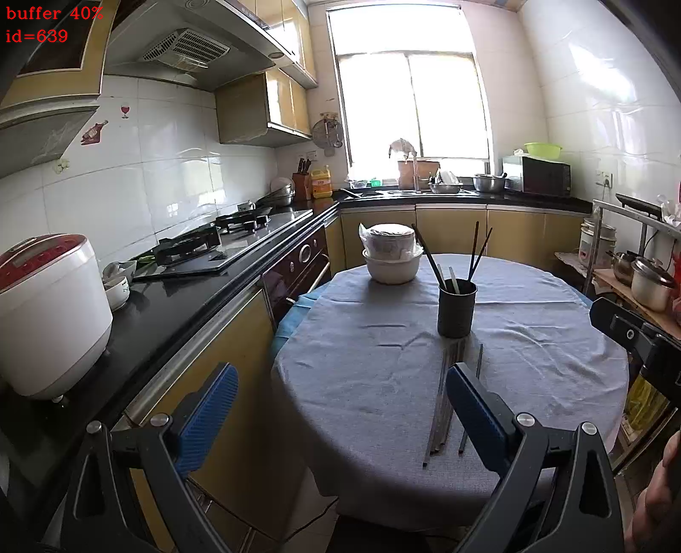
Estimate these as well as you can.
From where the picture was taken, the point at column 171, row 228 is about 90.9 centimetres away.
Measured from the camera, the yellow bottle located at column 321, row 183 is 182.1 centimetres away.
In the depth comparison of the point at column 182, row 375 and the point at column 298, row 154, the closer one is the point at column 182, row 375.
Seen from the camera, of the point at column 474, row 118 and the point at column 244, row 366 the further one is the point at column 474, row 118.
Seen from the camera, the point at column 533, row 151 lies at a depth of 122.7 centimetres.
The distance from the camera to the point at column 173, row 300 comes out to 41.8 centimetres.
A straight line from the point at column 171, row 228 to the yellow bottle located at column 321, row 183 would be 120.4 centimetres long.
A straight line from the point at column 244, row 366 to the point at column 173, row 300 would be 19.7 centimetres long.
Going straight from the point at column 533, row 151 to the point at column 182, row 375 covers 211.2 centimetres.
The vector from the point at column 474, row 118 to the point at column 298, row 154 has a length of 143.5 centimetres.
